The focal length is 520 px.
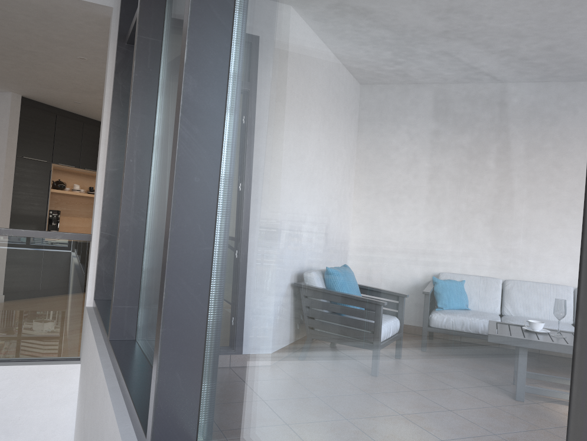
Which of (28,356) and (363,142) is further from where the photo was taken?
(28,356)

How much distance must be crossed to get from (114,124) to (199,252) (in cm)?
257

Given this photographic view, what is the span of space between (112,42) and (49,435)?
2.74 meters

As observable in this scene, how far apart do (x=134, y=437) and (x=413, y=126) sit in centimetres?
133

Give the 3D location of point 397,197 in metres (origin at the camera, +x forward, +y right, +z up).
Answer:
(0.67, 0.13, 0.03)

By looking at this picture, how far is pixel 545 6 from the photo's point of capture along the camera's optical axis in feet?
1.57

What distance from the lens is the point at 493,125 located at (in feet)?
1.72

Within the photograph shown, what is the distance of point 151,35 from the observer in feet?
8.31

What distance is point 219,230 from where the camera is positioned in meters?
1.38

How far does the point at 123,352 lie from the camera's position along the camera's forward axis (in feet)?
7.48

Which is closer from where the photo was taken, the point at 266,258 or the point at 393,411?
the point at 393,411

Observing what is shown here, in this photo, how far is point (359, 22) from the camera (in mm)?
794

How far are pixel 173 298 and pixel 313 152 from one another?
67cm

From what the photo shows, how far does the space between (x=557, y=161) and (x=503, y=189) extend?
2.4 inches

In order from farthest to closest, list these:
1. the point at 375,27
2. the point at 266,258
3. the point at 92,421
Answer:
the point at 92,421
the point at 266,258
the point at 375,27

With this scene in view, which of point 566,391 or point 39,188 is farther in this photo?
point 39,188

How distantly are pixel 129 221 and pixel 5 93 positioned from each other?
17.6 ft

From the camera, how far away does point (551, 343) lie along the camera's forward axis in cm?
44

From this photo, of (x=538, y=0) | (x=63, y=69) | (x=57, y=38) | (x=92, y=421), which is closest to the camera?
(x=538, y=0)

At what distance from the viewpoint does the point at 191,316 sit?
4.56 feet

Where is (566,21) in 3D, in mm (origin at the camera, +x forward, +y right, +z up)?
(458, 238, 173)

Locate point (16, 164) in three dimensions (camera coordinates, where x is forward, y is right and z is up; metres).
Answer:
(6.82, -3.61, 0.73)

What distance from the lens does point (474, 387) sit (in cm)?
52
